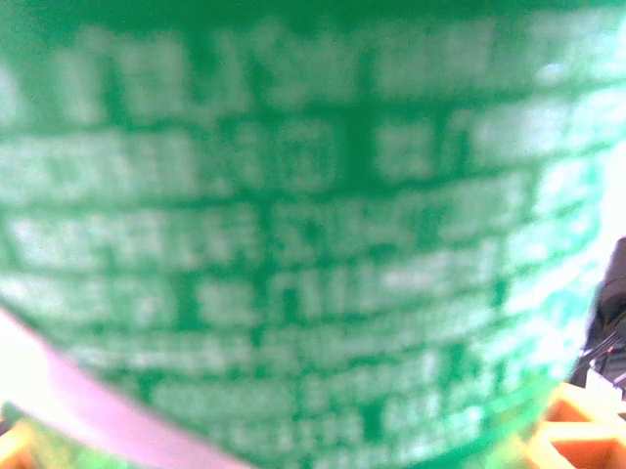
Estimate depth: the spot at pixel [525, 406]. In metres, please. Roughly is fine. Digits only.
0.06
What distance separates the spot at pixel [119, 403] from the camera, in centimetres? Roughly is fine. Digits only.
5
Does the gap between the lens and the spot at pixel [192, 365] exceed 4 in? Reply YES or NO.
NO
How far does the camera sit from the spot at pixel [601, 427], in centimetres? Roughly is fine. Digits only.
6
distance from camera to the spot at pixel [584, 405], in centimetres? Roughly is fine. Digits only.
6
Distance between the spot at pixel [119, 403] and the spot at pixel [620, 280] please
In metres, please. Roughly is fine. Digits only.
0.42
